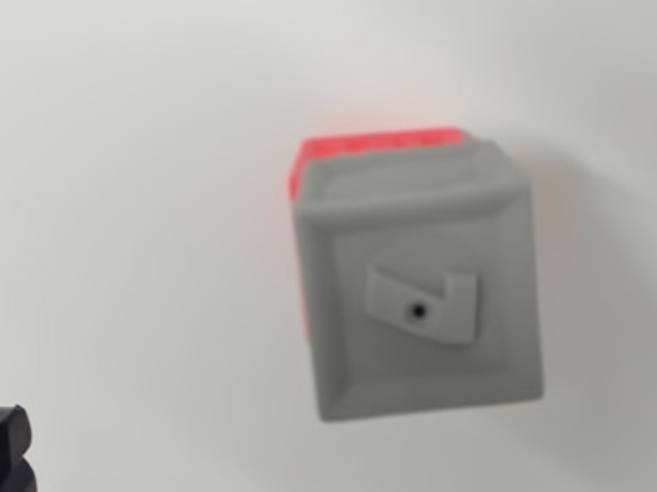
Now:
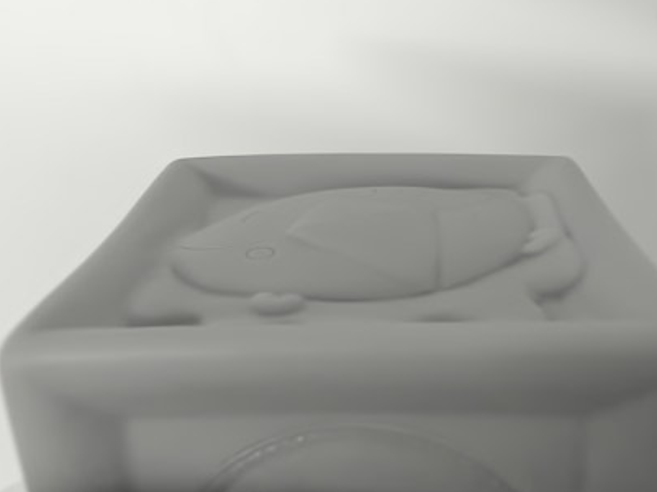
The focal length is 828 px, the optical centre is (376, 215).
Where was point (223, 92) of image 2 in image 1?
out of view
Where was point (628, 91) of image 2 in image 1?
out of view
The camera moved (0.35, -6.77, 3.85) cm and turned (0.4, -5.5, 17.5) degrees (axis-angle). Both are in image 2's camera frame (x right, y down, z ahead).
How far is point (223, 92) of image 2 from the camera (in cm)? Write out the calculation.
Match in image 1: out of view, so can't triangulate
Depth ≈ 22.6 cm
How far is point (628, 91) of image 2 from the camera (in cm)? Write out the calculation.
Match in image 1: out of view, so can't triangulate
Depth ≈ 22.5 cm
